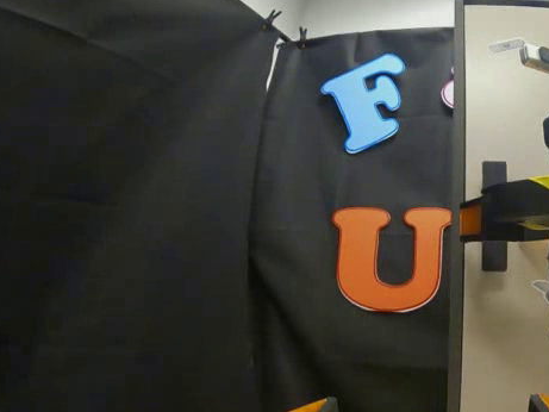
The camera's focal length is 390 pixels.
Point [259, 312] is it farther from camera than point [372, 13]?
No.
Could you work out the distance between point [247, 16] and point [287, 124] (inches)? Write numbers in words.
Seventeen inches.
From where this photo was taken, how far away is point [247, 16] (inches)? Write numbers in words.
Forty-three inches.
